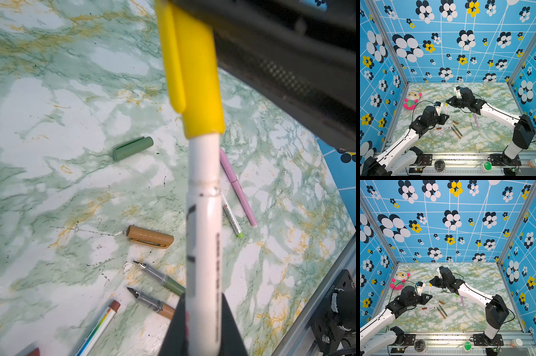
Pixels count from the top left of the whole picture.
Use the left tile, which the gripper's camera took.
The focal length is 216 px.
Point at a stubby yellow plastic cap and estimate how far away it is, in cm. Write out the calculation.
Location: (191, 67)
Edge pixels: (165, 70), (216, 62)
Span in the image = √((216 − 165)² + (70 − 62)²) = 52 px
Actual span ≈ 1.3 cm
Distance = focal length × actual span / span in the image = 216 × 1.3 / 52 = 5.4 cm
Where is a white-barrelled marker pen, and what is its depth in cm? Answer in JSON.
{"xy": [203, 234], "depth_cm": 5.5}
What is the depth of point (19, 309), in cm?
18.2
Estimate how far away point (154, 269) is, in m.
0.249
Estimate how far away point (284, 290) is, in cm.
37.6
